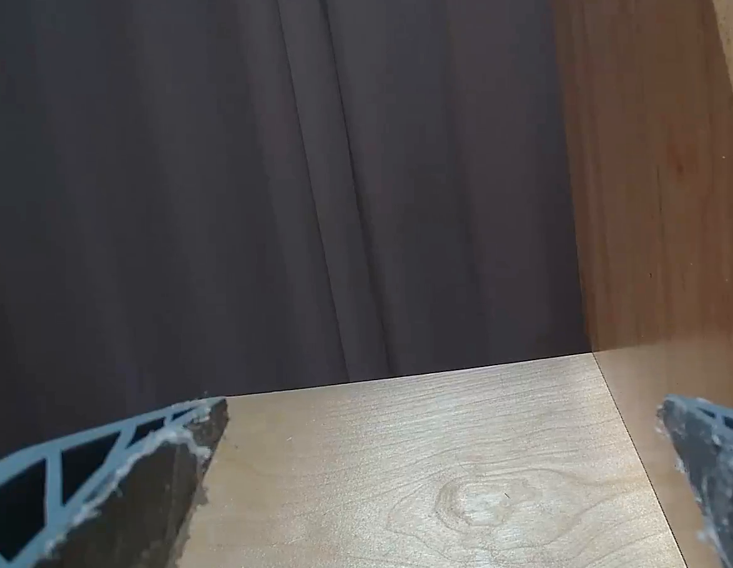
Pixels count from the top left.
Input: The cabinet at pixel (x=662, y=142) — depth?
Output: I'd say 24 centimetres.
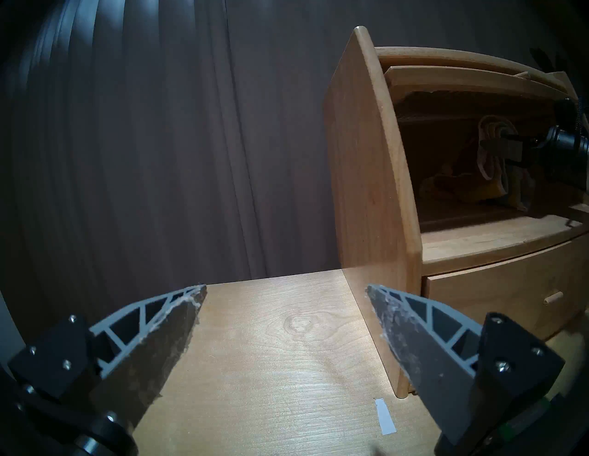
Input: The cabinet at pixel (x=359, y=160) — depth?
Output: I'd say 27 centimetres.
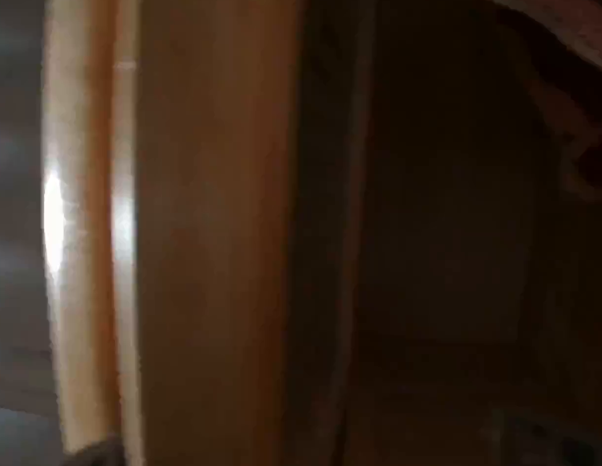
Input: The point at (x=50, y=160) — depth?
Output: I'd say 10 centimetres.
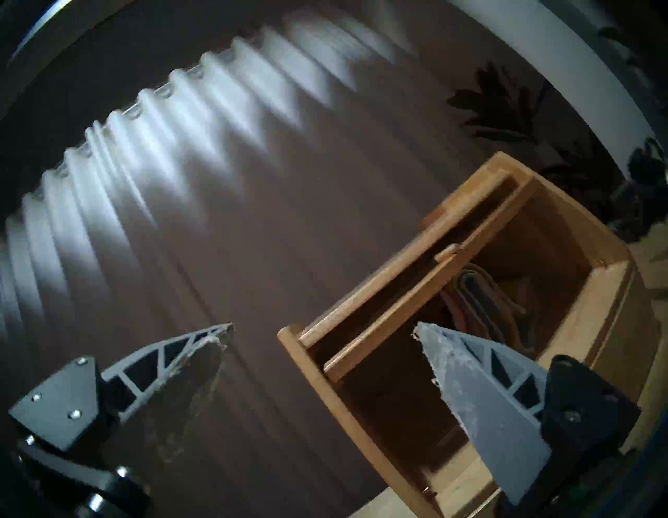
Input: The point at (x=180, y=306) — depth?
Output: I'd say 106 centimetres.
